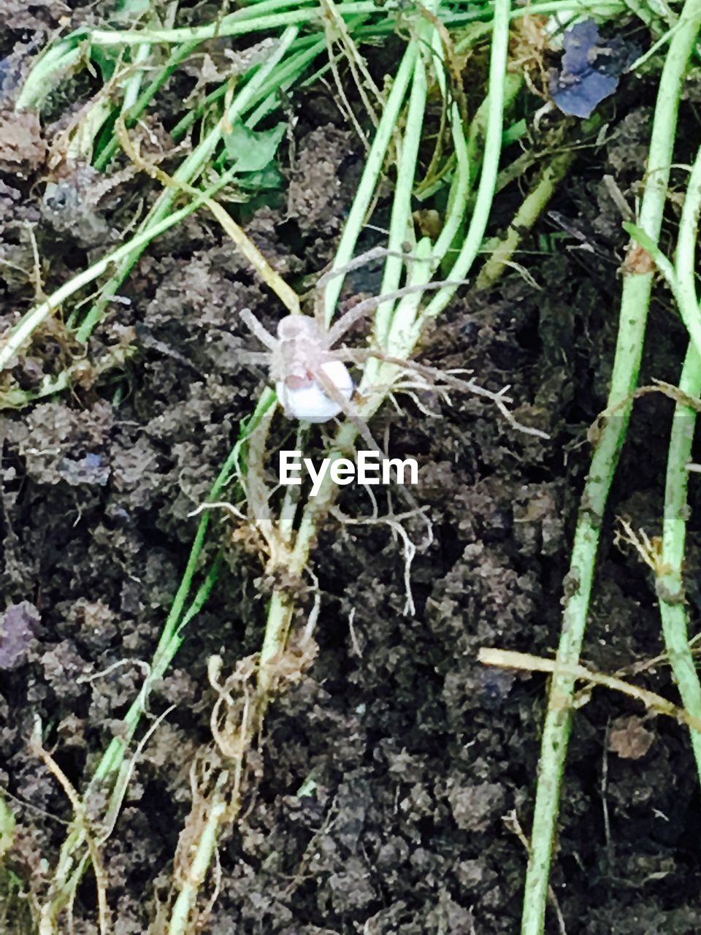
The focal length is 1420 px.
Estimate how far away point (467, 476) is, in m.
0.171
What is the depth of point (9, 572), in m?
0.177
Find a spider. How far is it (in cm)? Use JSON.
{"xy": [324, 363], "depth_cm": 16.5}
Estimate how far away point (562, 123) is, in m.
0.175
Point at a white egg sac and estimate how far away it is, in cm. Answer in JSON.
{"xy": [316, 394], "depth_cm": 16.4}
